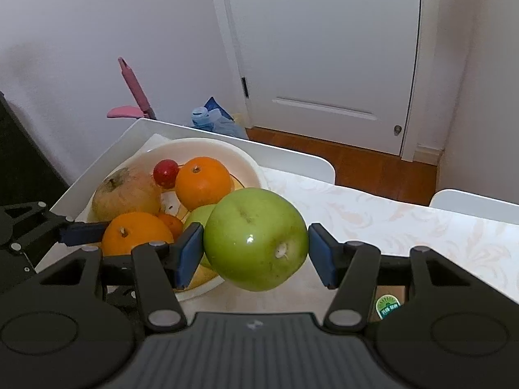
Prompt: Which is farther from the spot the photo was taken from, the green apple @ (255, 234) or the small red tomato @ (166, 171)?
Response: the small red tomato

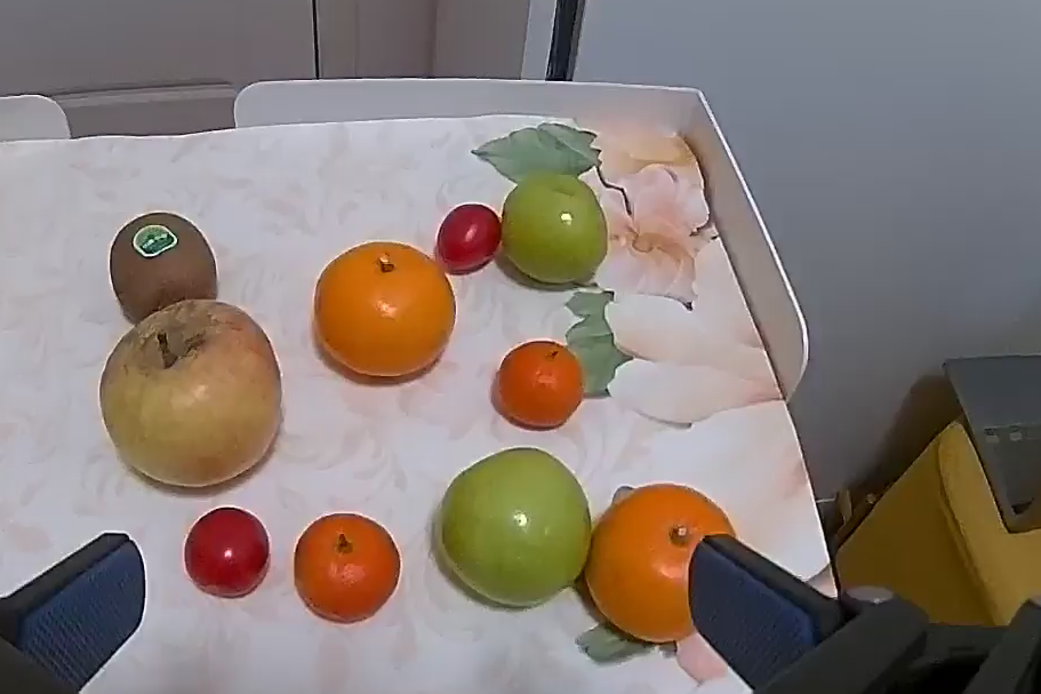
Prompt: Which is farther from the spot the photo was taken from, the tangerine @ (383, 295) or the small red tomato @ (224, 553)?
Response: the tangerine

